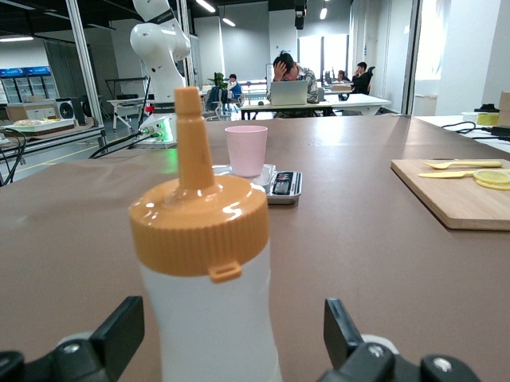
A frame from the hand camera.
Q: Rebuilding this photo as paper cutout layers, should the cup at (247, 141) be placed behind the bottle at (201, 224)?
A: Yes
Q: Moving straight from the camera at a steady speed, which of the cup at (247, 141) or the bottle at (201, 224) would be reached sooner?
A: The bottle
